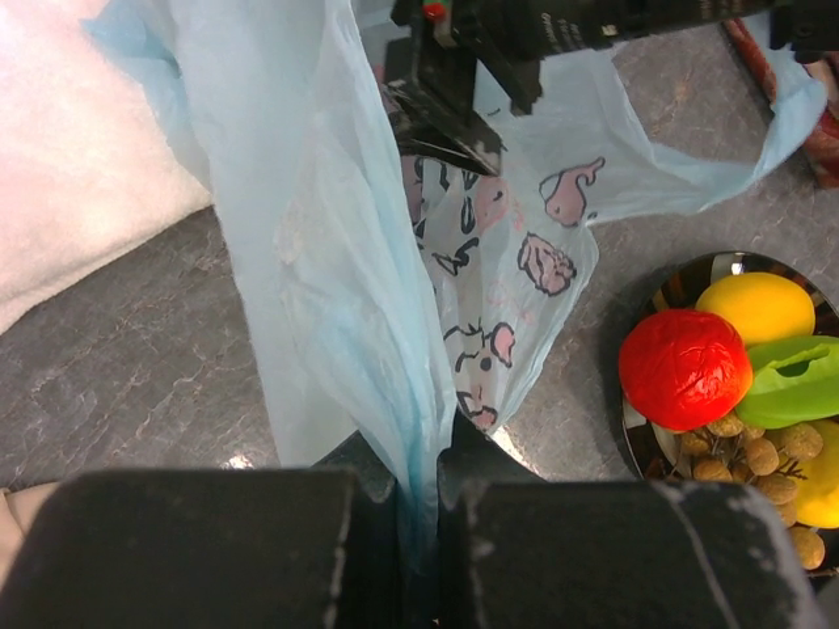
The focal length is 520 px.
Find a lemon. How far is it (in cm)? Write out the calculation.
Pixel: (767, 307)
Edge pixels: (748, 273), (761, 342)
Size in pixels = sqrt((761 - 748)^2 + (342 - 273)^2) = 70 px
Real size ≈ 5.1 cm
Distance from the camera = focal length * real size / size in pixels = 520 * 5.1 / 70 = 37.9 cm
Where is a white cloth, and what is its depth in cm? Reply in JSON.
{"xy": [95, 182], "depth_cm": 29.1}
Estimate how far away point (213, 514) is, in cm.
3.3
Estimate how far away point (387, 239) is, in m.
0.106
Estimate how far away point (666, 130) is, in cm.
42.5
